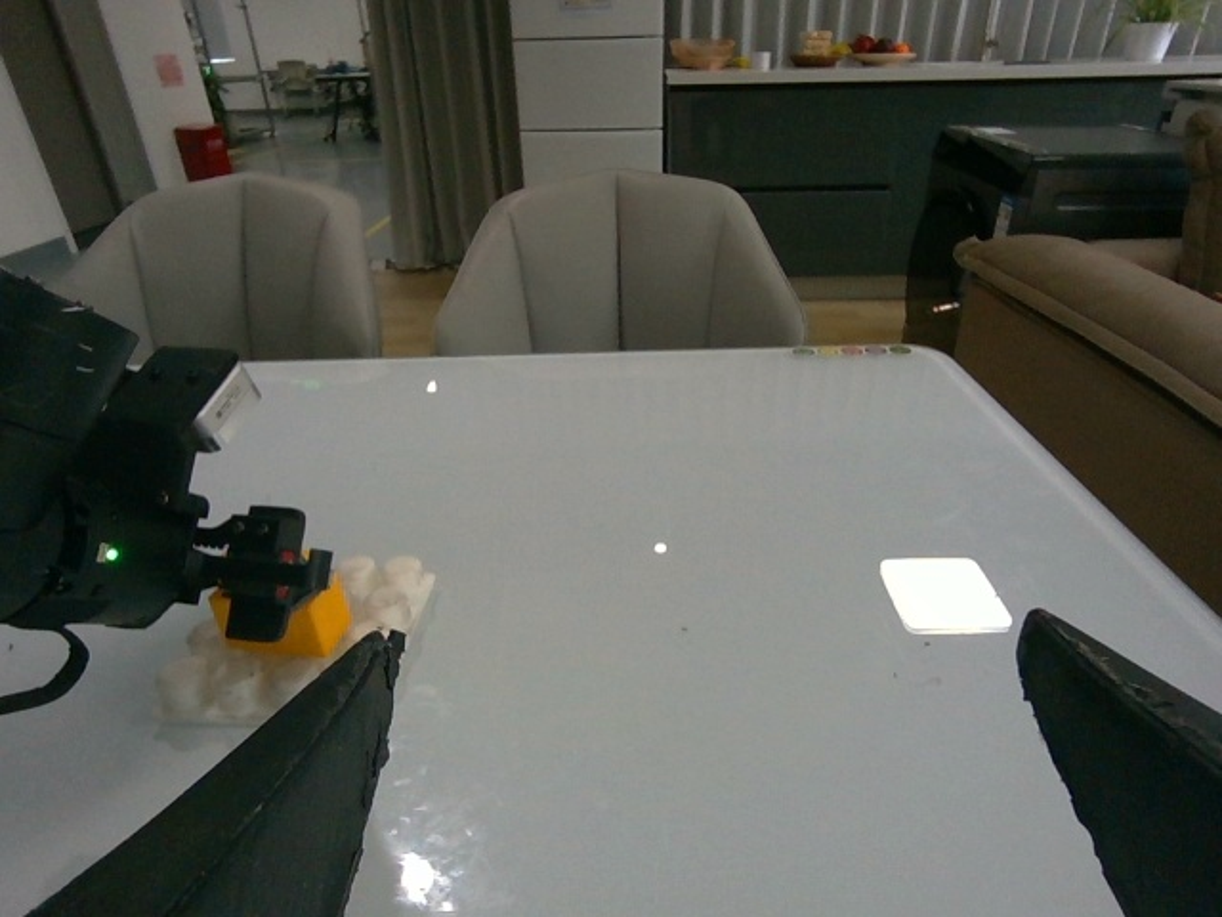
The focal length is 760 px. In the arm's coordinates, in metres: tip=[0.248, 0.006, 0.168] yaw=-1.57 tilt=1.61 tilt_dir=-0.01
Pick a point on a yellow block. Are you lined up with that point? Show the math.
Yellow block: at (319, 621)
Spot straight below the gripper: below the picture
Gap right in the picture ≈ -0.177 m
Gap up in the picture ≈ 0.257 m
Picture right, in the arm's axes = (cos(yaw), sin(yaw)) = (cos(-1.57), sin(-1.57)) = (0.001, -1.000)
Picture up, in the arm's axes = (-sin(yaw), cos(yaw)) = (1.000, 0.001)
Move = gap right × picture right + gap up × picture up = -0.177 × (0.001, -1.000) + 0.257 × (1.000, 0.001) = (0.257, 0.177) m
Target = tip + move = (0.248, 0.006) + (0.257, 0.177) = (0.505, 0.183) m
Length of the move = √(0.257² + 0.177²) = 0.312 m
Lined up (within 0.02 m)? 0.312 ≥ 0.02, so no
